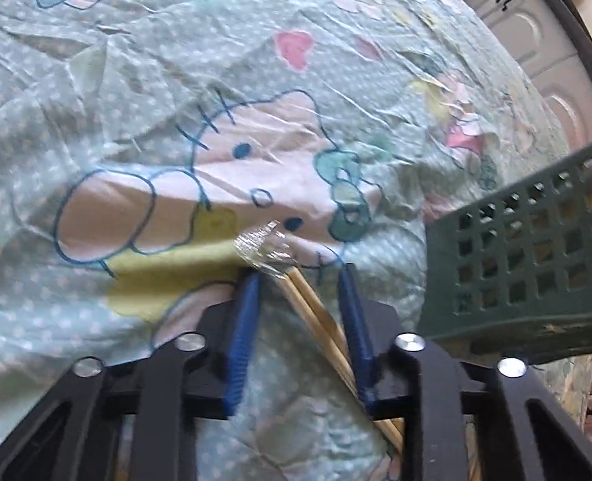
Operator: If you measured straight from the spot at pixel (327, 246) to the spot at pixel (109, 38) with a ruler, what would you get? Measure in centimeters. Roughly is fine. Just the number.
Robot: 12
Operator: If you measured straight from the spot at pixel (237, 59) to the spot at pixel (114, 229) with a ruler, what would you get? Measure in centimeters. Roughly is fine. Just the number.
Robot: 9
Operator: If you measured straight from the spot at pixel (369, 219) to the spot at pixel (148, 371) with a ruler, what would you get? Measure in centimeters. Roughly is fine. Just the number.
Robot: 11
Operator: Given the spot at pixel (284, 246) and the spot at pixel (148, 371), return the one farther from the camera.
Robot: spot at pixel (284, 246)
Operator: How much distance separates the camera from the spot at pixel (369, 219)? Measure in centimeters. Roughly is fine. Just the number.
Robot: 15
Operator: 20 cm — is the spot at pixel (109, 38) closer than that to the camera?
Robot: yes
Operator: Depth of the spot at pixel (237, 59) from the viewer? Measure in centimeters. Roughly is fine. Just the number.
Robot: 13
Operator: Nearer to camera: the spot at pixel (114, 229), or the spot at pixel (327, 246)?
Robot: spot at pixel (114, 229)
